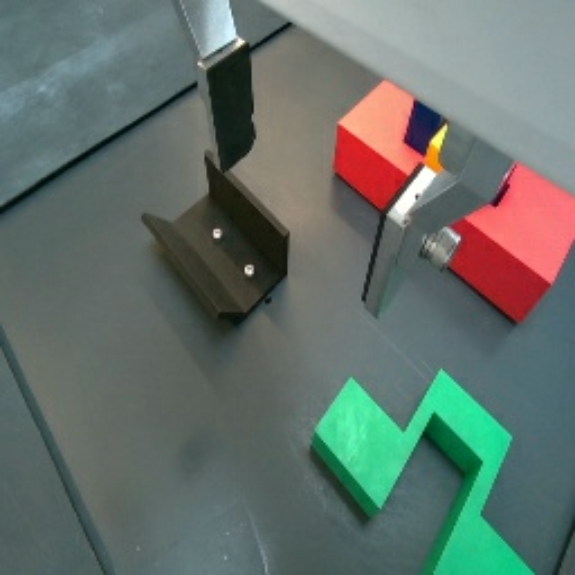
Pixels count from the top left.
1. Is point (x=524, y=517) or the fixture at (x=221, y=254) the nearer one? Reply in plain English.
Point (x=524, y=517) is in front.
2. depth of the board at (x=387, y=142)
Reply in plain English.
It's roughly 36.5 cm from the lens.
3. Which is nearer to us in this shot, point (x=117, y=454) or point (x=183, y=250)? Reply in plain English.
Point (x=117, y=454).
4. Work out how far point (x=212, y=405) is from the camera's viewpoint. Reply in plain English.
It's 29.8 cm away.
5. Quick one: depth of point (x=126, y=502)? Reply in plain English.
Estimated at 26.5 cm.
